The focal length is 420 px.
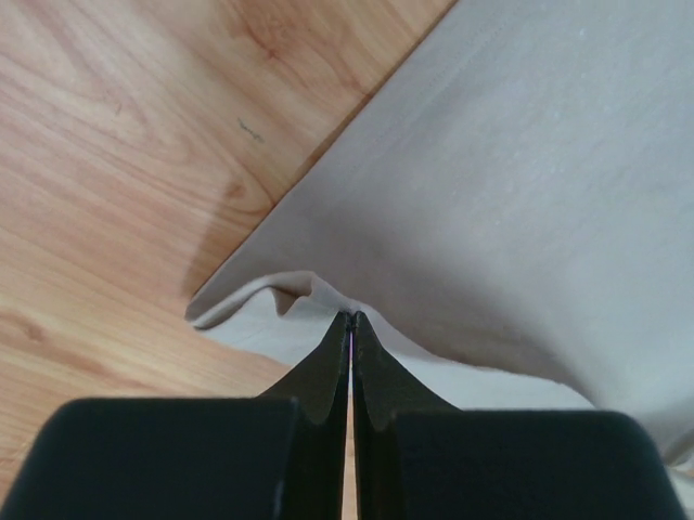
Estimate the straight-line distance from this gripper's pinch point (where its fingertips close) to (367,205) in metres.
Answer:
0.07

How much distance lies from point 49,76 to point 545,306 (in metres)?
0.29

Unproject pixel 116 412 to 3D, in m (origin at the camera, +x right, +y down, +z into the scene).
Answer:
(-0.019, 0.012, 0.033)

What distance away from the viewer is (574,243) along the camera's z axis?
0.869 feet

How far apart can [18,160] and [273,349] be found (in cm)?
14.0

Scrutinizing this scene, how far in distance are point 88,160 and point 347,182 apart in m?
0.10

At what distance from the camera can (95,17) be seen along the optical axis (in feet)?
0.45

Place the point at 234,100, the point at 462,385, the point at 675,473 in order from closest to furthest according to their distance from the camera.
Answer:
the point at 234,100
the point at 462,385
the point at 675,473

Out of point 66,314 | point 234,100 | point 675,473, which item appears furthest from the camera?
point 675,473

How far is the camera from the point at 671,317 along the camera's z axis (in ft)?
1.15

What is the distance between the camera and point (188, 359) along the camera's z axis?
0.741 ft

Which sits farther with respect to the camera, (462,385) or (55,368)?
(462,385)

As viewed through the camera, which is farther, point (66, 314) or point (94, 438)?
point (66, 314)

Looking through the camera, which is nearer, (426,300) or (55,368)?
(55,368)

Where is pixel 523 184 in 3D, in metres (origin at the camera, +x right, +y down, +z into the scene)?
(0.091, -0.042, 0.228)

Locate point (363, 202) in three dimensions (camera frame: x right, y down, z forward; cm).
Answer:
(0.5, -3.0, 20.5)

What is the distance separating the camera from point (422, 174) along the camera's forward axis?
8.14 inches

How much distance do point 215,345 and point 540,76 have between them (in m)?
0.21

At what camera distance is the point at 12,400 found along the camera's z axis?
208 mm

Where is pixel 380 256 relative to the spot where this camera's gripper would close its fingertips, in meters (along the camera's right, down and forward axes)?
(0.015, -0.024, 0.077)

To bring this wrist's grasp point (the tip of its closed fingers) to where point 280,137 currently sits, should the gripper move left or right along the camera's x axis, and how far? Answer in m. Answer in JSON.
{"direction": "left", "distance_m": 0.030}

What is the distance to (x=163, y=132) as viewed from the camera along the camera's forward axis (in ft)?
0.53

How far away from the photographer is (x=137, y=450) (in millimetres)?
31

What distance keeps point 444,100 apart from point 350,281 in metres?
0.10

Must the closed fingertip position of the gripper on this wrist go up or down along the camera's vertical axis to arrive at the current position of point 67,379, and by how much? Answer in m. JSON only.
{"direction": "down", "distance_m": 0.038}

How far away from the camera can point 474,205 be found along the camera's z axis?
22.6 cm

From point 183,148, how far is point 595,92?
198mm
